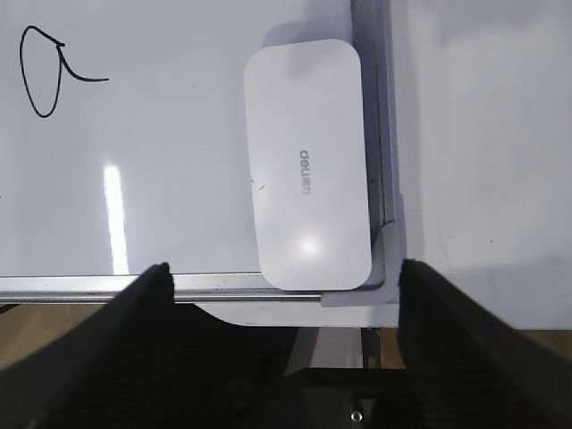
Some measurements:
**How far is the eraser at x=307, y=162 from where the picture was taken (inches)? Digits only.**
8.7

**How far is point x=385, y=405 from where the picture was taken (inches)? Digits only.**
10.5

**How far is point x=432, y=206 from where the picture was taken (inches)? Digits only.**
9.9

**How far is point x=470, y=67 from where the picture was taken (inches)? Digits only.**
9.4

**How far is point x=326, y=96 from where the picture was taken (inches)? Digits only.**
8.6

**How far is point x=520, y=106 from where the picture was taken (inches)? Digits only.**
9.3

